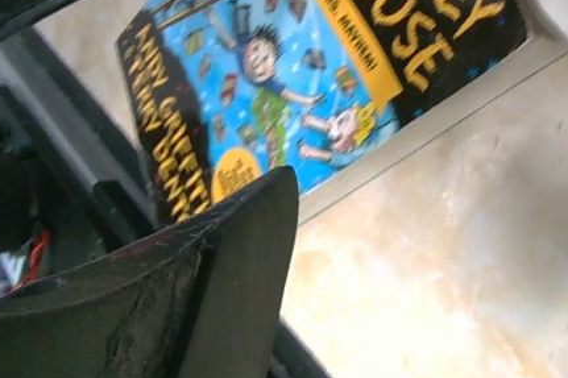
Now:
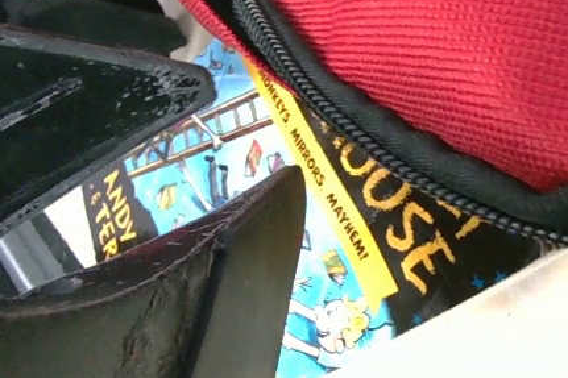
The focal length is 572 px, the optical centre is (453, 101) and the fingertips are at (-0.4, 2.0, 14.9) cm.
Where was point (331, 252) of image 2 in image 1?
[343, 68]
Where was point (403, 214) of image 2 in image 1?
[409, 23]
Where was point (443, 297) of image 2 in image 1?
[441, 89]
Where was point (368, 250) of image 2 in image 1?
[376, 61]
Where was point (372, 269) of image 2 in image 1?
[379, 77]
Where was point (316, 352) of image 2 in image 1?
[329, 155]
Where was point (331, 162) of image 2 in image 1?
out of view
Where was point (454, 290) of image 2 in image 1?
[451, 82]
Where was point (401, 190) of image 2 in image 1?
[408, 2]
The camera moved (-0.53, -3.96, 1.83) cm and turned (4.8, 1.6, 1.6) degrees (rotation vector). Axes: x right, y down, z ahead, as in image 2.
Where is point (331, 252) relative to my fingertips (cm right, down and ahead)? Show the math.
In image 1: (343, 68)
Lens distortion: small
With the camera's turn undone = (343, 68) rotated by (-4.8, -1.6, -1.6) degrees = (326, 119)
Shift in y = 119 − 252 = -133 px
Pixels from centre = 119 − 101 = 18 px
Depth = (focal length × move down − pixels from centre × move ahead) ÷ shift = (572 × (-3.96) − 18 × 1.83) ÷ (-133) = (-2265.12 − 32.94) ÷ (-133) = -2298.06 ÷ (-133) = 17.3 cm
Right of the camera = (x − centre x) × depth ÷ focal length = (331 − 453) × 17.3 ÷ 572 = -3.7 cm
Down from the camera = (y − centre y) × depth ÷ focal length = (252 − 101) × 17.3 ÷ 572 = 4.6 cm
From the fingertips = (right, down, depth) − fingertips = (-3.7, 4.6, 17.3) − (-0.4, 2.0, 14.9) = (-3.3, 2.6, 2.4) cm
If I closed now, would that point be between the fingertips? no
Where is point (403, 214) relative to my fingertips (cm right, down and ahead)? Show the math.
In image 1: (409, 23)
Lens distortion: small
With the camera's turn undone = (409, 23) rotated by (-4.8, -1.6, -1.6) degrees = (392, 73)
Shift in y = 73 − 214 = -141 px
Pixels from centre = 73 − 101 = -28 px
Depth = (focal length × move down − pixels from centre × move ahead) ÷ shift = (572 × (-3.96) − (-28) × 1.83) ÷ (-141) = (-2265.12 − (-51.24)) ÷ (-141) = -2213.88 ÷ (-141) = 15.7 cm
Right of the camera = (x − centre x) × depth ÷ focal length = (403 − 453) × 15.7 ÷ 572 = -1.4 cm
Down from the camera = (y − centre y) × depth ÷ focal length = (214 − 101) × 15.7 ÷ 572 = 3.1 cm
From the fingertips = (right, down, depth) − fingertips = (-1.4, 3.1, 15.7) − (-0.4, 2.0, 14.9) = (-1.0, 1.1, 0.8) cm
If I closed now, would that point be between the fingertips? maybe
